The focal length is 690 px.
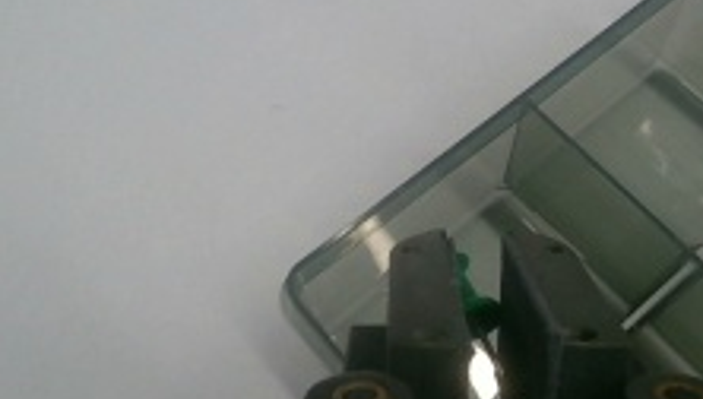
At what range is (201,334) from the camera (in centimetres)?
16.9

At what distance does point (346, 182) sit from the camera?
0.184 meters

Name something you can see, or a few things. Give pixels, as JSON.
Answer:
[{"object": "green pin", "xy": [470, 296]}]

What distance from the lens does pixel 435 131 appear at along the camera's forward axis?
0.621 feet

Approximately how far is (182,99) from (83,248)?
0.161 ft

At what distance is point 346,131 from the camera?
19.1cm

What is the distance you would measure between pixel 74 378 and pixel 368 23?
0.125 meters

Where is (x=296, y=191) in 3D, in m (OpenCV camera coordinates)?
(-0.014, -0.002, 0.184)

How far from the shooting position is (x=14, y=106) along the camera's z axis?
202mm

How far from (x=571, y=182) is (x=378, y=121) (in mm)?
63

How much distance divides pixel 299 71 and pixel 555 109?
0.075m

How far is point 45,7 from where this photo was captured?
21.7 centimetres

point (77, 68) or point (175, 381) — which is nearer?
point (175, 381)

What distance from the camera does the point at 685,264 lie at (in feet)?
0.404

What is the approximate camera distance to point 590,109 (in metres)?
0.183

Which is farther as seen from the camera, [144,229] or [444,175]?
[144,229]

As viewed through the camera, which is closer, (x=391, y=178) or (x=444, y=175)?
(x=444, y=175)

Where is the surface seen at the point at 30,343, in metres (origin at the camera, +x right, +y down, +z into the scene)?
(-0.078, 0.035, 0.171)
